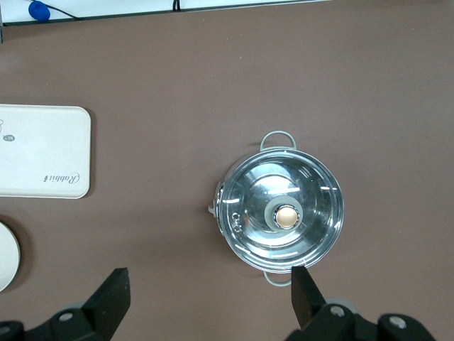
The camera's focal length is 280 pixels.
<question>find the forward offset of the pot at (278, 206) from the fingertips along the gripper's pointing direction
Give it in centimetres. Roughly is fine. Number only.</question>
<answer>32</answer>
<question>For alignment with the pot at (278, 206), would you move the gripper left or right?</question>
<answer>right</answer>
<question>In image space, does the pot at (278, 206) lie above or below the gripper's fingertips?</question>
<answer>above</answer>
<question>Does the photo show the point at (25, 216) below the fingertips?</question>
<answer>no</answer>
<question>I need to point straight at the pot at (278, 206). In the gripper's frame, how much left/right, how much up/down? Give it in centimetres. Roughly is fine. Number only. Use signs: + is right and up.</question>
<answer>[10, -4]</answer>
